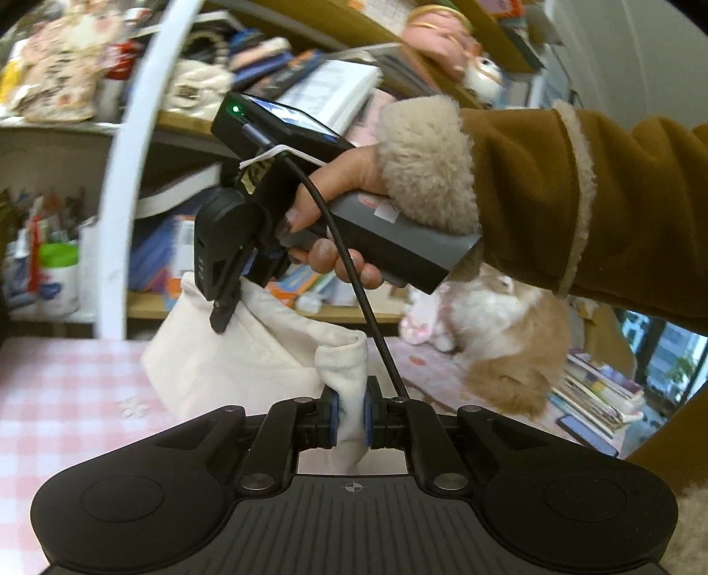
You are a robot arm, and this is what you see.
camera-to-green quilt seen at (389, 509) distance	no green quilt in view
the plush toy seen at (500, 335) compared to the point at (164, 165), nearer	the point at (164, 165)
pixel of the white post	(132, 176)
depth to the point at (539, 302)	0.571 m
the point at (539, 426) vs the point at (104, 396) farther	the point at (539, 426)
